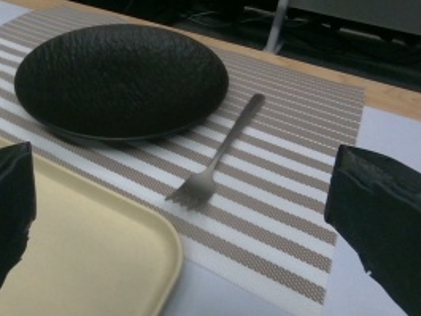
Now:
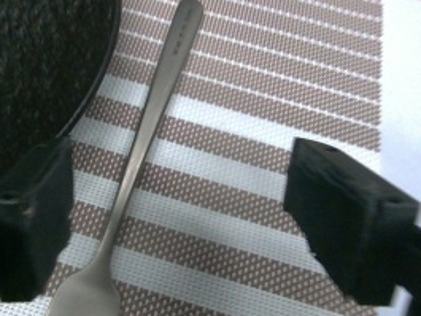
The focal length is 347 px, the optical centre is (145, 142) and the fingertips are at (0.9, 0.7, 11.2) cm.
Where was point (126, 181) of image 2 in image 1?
[222, 150]
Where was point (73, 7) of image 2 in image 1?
[207, 86]
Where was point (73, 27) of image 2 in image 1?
[206, 92]
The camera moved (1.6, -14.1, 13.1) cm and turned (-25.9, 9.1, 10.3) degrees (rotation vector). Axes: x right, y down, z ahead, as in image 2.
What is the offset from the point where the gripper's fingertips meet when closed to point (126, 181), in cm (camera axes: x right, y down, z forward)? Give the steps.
Same point in image 1: (222, 150)
Lens distortion: small
Corrected for the turn = (222, 150) rotated by (25.9, -9.1, -10.3) degrees = (155, -25)
Disparity in y = -25 - 181 = -206 px
Pixels from centre = -25 - 142 = -167 px
Depth = (focal length * move down - pixels from centre * move ahead) / disparity = (347 * (-14.1) - (-167) * 13.1) / (-206) = (-4892.7 - (-2187.7)) / (-206) = -2705 / (-206) = 13.1 cm
Right of the camera = (x - centre x) * depth / focal length = (126 - 145) * 13.1 / 347 = -0.7 cm
Down from the camera = (y - centre y) * depth / focal length = (181 - 142) * 13.1 / 347 = 1.5 cm
Offset = (right, down, depth) - fingertips = (-0.7, 1.5, 13.1) - (0.9, 0.7, 11.2) = (-1.6, 0.8, 1.9) cm
Would closing now pinch that exact spot? no
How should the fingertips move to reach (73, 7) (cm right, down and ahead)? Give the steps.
Same point in image 1: (207, 86)
Lens distortion: small
Corrected for the turn = (207, 86) rotated by (25.9, -9.1, -10.3) degrees = (128, -106)
Disparity in y = -106 - 7 = -113 px
Pixels from centre = -106 - 142 = -248 px
Depth = (focal length * move down - pixels from centre * move ahead) / disparity = (347 * (-14.1) - (-248) * 13.1) / (-113) = (-4892.7 - (-3248.8)) / (-113) = -1643.9 / (-113) = 14.5 cm
Right of the camera = (x - centre x) * depth / focal length = (73 - 145) * 14.5 / 347 = -3.0 cm
Down from the camera = (y - centre y) * depth / focal length = (7 - 142) * 14.5 / 347 = -5.6 cm
Offset = (right, down, depth) - fingertips = (-3.0, -5.6, 14.5) - (0.9, 0.7, 11.2) = (-3.9, -6.3, 3.3) cm
Would closing now pinch that exact spot? no
